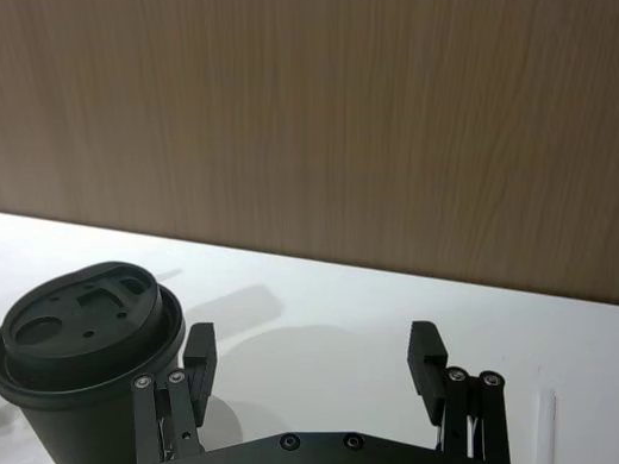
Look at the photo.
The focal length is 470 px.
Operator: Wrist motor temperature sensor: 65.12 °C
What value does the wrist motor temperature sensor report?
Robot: 65.12 °C
Operator: Estimate depth: the spot at pixel <407, 100>.
Robot: roughly 37.3 cm
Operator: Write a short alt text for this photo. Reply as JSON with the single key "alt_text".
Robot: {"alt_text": "A black gripper over a white surface, with a dark lidded cup on the left and a wood-grain panel behind."}
Operator: i need the depth for the thin white straw near <543, 455>
Robot: roughly 27.0 cm
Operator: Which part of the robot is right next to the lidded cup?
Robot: The left gripper finger
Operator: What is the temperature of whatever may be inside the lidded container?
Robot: Can't tell from the photo
